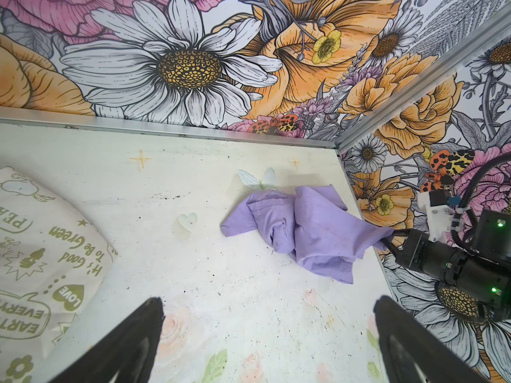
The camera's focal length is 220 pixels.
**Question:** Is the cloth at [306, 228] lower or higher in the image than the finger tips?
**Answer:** In the image, the cloth at [306, 228] appears higher than the finger tips.

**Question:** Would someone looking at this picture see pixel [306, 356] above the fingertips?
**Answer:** No.

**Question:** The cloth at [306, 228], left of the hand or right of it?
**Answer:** The cloth at [306, 228] is positioned to the gripper's right.

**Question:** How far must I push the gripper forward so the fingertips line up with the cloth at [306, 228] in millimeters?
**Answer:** Moving straight along its axis, the tool tip reaches the level of the cloth at [306, 228] after 292 millimetres.

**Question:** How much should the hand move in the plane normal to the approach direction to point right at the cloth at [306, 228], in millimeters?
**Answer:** The alignment correction needed for the cloth at [306, 228] in the gripper's own frame is 77 millimetres right and 177 millimetres down.

